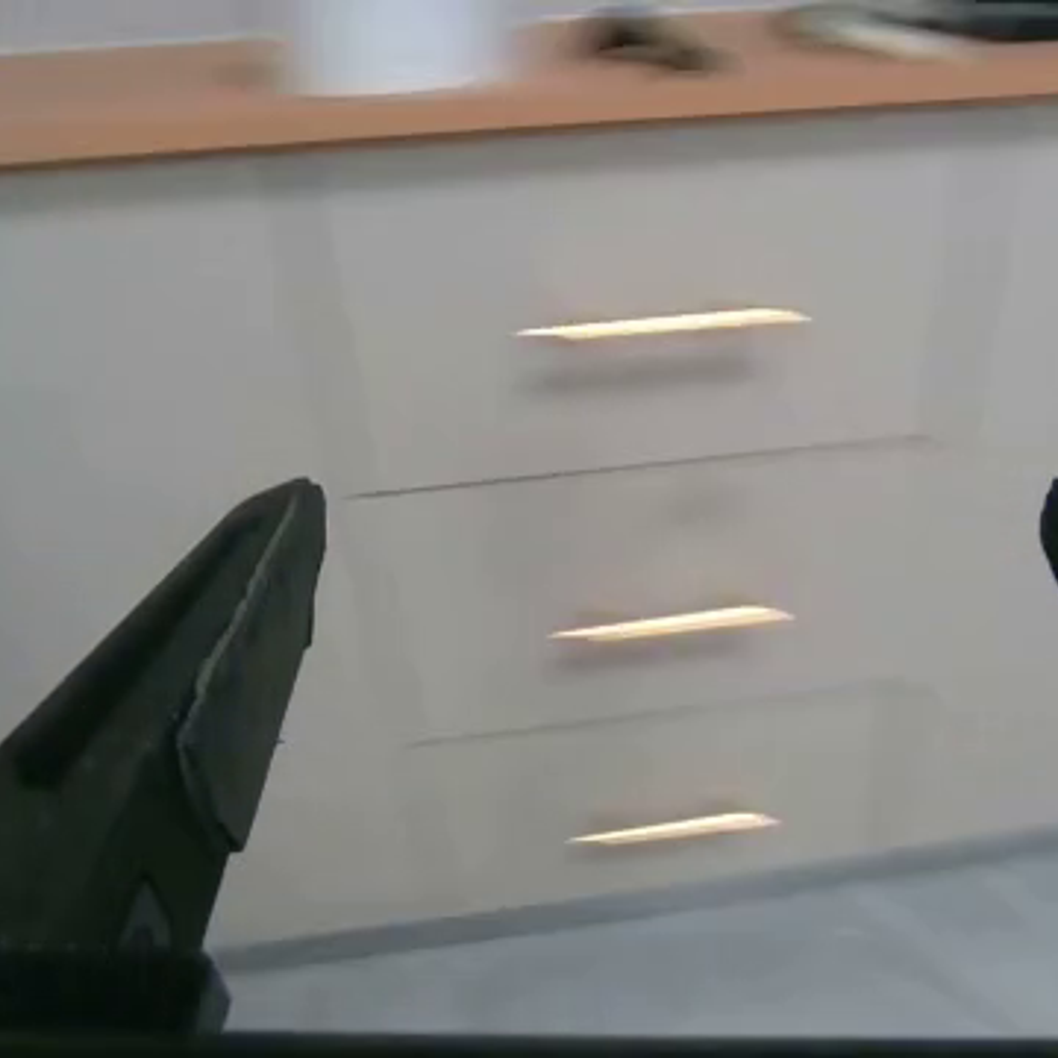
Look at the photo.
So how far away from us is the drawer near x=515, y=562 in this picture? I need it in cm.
61.6

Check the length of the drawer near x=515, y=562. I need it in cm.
35.7

